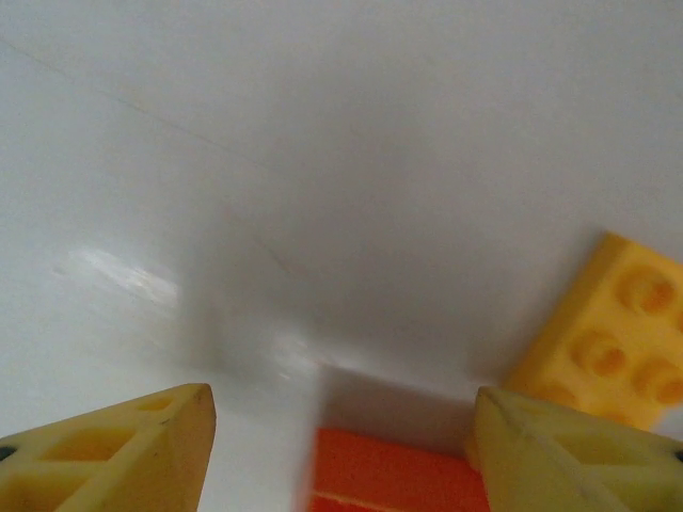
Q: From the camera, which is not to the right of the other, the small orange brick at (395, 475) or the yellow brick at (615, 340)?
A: the small orange brick
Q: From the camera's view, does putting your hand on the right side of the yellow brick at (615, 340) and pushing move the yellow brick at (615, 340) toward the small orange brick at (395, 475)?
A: yes
